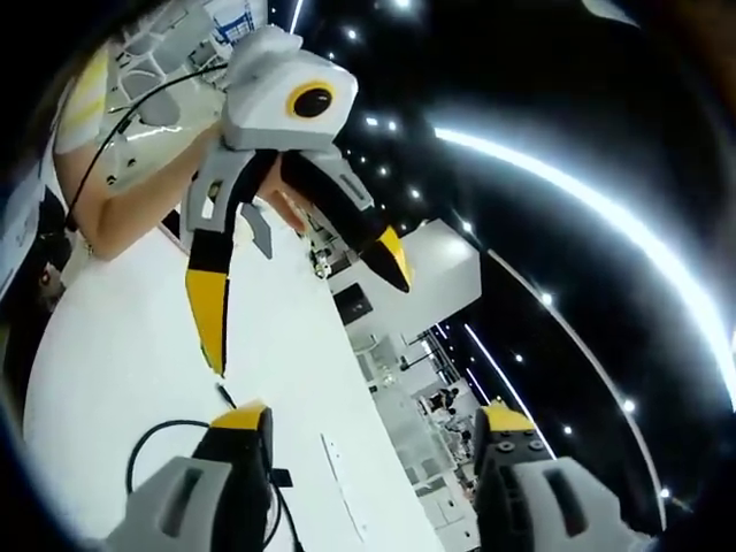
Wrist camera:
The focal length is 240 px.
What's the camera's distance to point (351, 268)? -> 3.46 m.
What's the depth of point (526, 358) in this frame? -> 3.71 m.
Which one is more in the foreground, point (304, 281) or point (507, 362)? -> Point (304, 281).
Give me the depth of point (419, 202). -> 4.39 m.
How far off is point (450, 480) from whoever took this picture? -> 1.82 m.
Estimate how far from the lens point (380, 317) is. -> 3.35 m.
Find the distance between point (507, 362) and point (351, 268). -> 3.68 m.
